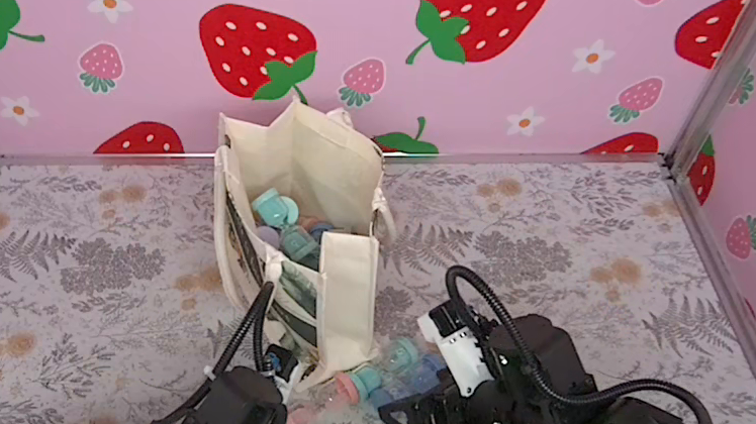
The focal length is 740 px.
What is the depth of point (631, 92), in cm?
118.0
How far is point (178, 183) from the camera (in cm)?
120.8
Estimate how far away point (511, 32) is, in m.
1.09
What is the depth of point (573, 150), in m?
1.28
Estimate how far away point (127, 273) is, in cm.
109.3
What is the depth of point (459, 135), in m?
1.25
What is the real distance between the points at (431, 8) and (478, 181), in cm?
29.9
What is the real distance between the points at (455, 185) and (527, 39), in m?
0.25
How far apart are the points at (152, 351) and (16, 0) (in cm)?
53.3
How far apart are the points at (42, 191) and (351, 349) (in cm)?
57.6
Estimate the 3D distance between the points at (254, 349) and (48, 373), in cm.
37.2
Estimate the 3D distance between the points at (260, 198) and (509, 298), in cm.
39.9
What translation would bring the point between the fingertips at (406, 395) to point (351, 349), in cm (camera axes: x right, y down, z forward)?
-4.9, -2.5, 16.2
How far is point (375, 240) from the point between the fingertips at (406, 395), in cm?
17.7
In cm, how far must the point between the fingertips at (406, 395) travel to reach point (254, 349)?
18.9
